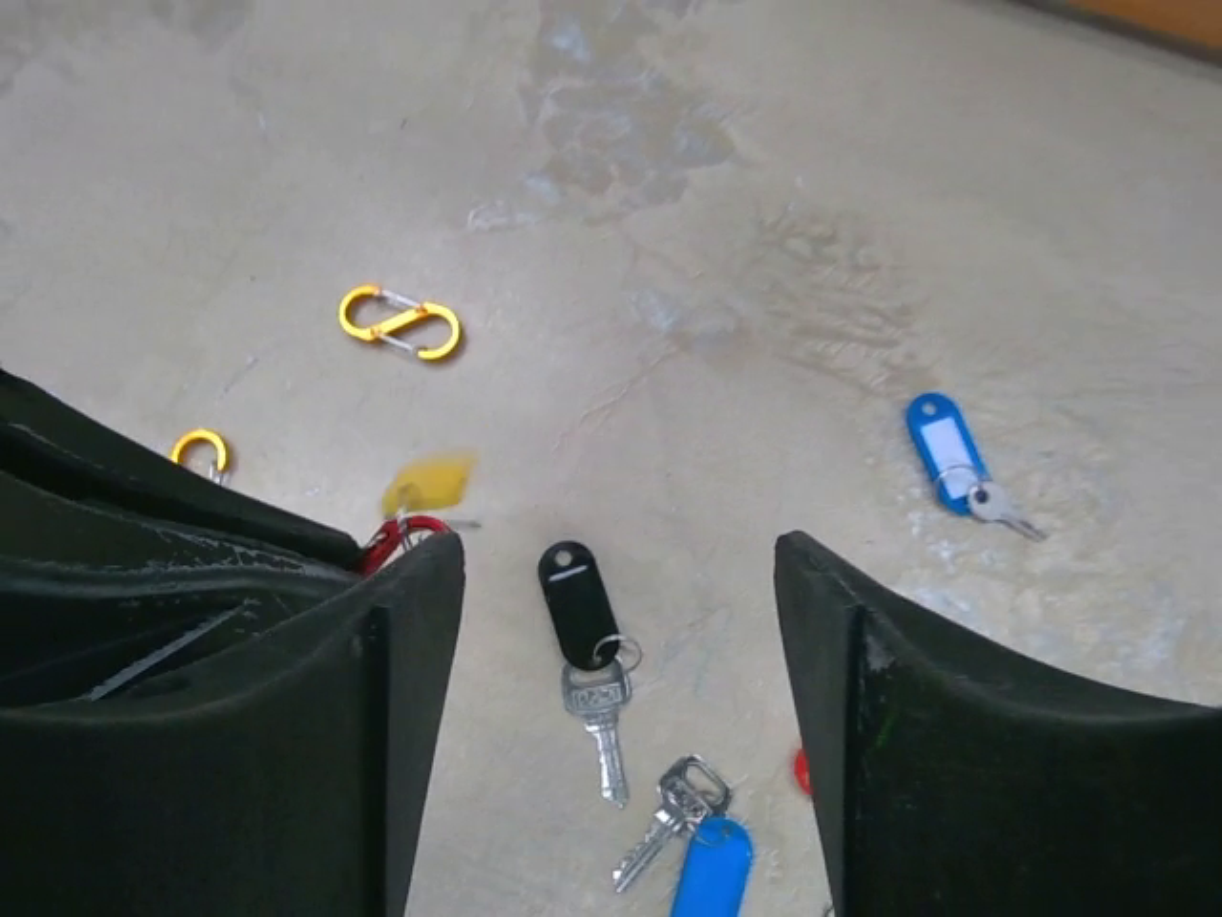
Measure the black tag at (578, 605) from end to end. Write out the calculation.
True size ≈ 4.8 cm
Edges: (558, 543), (599, 666)
Apparent size = sqrt((599 - 558)^2 + (666 - 543)^2) = 130 px
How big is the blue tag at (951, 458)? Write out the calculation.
True size ≈ 4.1 cm
Edges: (922, 394), (967, 494)
Apparent size = sqrt((967 - 922)^2 + (494 - 394)^2) = 110 px
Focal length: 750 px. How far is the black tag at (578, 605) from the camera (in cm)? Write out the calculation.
Depth = focal length * true size / apparent size = 750 * 4.8 / 130 = 27.7 cm
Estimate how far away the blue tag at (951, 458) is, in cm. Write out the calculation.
Depth = focal length * true size / apparent size = 750 * 4.1 / 110 = 28.0 cm
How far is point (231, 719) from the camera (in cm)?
6.3
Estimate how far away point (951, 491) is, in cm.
28.1
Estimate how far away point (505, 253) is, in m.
0.310
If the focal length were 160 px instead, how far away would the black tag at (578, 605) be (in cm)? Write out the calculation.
Depth = focal length * true size / apparent size = 160 * 4.8 / 130 = 5.9 cm
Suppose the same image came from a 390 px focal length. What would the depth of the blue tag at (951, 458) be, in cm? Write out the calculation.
Depth = focal length * true size / apparent size = 390 * 4.1 / 110 = 14.5 cm
